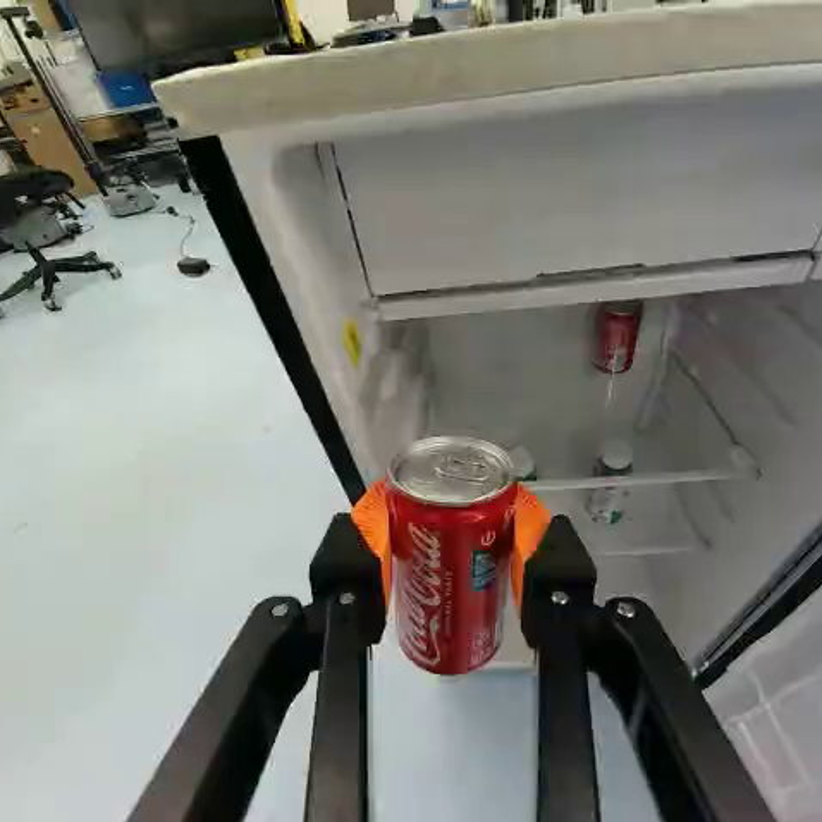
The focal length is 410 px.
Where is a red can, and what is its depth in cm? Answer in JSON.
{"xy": [453, 559], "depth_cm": 15.3}
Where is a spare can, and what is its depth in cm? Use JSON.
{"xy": [619, 336], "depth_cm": 57.8}
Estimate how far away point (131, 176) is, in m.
3.68
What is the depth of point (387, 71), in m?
0.17
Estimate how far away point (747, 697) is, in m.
0.43
